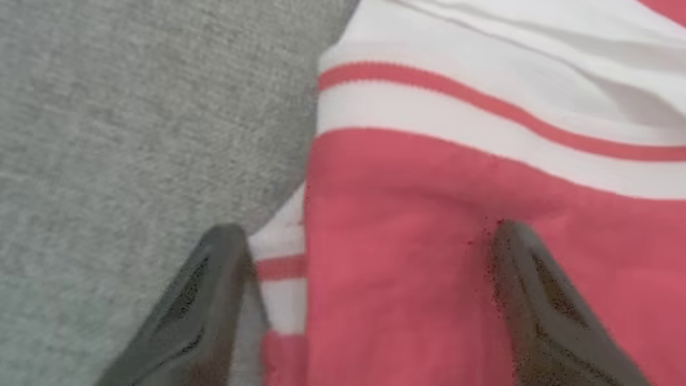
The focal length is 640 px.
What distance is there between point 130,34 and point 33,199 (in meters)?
0.035

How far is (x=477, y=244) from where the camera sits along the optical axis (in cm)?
10.9

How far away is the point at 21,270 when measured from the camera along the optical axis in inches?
3.39

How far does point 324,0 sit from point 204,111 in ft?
0.134

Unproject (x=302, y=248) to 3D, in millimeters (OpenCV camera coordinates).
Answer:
(-6, 9, 102)

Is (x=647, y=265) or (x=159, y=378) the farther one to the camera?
(x=647, y=265)

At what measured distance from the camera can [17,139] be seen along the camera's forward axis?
9.3 centimetres

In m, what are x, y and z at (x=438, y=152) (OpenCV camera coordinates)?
(0.016, -0.007, 0.107)

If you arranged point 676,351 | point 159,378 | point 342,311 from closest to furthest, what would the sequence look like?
point 159,378
point 342,311
point 676,351

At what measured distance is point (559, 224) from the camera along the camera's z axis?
0.115 meters

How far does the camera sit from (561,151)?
4.83 inches

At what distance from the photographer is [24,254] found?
0.286 ft

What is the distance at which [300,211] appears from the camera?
0.106 m

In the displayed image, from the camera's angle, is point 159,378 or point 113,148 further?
point 113,148

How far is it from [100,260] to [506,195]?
67 millimetres

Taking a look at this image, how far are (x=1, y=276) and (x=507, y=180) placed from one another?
0.080 metres

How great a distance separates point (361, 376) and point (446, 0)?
8.3 centimetres

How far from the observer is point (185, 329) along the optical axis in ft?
0.262

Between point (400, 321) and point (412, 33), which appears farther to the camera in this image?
point (412, 33)

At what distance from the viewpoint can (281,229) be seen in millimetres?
104

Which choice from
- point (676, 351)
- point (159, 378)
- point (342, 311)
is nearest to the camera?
point (159, 378)

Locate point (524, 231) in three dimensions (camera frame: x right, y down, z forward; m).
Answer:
(0.029, 0.006, 0.100)

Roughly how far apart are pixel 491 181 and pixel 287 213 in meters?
0.036
